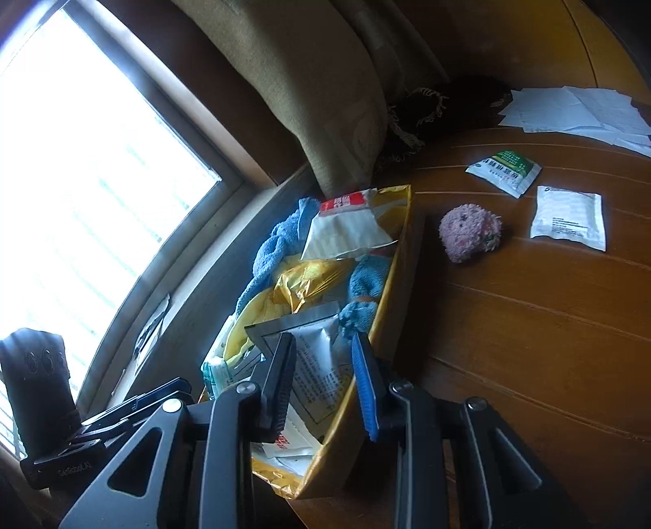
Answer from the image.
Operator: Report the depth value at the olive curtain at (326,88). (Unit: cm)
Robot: 27.2 cm
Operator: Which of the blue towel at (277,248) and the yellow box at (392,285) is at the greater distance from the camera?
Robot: the blue towel
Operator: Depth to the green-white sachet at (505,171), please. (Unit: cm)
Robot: 20.7 cm
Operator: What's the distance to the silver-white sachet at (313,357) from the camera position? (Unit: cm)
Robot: 15.3 cm
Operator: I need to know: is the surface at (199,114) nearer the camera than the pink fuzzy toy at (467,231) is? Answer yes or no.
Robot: no
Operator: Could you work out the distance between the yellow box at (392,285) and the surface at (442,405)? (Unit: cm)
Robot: 10.6 cm
